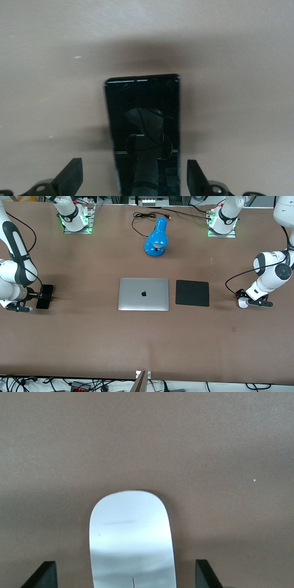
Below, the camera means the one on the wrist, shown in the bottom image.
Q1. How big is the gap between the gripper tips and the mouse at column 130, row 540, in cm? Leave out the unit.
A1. 1.7

